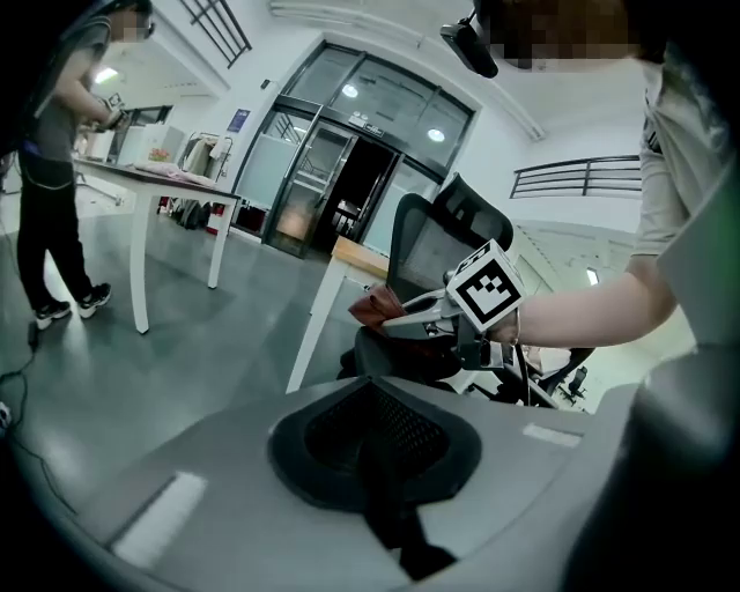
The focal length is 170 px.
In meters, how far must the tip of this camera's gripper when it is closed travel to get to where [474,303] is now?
0.123

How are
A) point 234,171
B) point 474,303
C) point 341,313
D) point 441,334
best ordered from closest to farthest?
point 474,303
point 441,334
point 341,313
point 234,171

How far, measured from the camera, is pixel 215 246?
1.007m

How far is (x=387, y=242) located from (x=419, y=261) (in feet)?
9.134

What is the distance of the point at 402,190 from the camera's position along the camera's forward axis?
9.350 feet

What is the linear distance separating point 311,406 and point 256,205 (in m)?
3.533

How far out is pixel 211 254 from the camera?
4.996ft

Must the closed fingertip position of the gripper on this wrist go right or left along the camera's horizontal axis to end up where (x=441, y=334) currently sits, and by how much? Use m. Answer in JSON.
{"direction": "right", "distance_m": 0.082}

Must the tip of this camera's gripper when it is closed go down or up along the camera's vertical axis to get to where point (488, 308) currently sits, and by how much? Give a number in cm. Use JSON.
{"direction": "up", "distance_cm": 3.9}

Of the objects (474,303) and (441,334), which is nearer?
(474,303)

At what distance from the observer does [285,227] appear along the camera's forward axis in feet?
9.032

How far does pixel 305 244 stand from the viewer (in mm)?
2891

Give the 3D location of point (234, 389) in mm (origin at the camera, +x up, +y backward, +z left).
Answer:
(-429, -612, 608)

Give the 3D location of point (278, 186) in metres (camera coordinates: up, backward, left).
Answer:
(1.825, -2.512, 1.558)

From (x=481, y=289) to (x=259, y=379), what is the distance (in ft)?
3.182

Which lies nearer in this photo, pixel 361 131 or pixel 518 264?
pixel 361 131

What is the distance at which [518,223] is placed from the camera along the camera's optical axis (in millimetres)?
2410

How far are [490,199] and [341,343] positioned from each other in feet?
11.763

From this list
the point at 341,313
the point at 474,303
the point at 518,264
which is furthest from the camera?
the point at 518,264

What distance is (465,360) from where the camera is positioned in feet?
0.694

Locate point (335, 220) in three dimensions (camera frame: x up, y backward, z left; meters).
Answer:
(1.338, -3.015, 0.615)

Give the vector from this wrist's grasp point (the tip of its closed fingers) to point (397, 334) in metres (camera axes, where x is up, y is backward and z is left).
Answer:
(-0.005, -0.135, -0.031)

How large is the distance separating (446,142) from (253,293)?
3.995m

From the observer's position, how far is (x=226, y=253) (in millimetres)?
1735

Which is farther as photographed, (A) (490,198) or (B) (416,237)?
(A) (490,198)

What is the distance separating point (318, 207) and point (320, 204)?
7.1cm

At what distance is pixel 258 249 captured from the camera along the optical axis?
93.39 inches
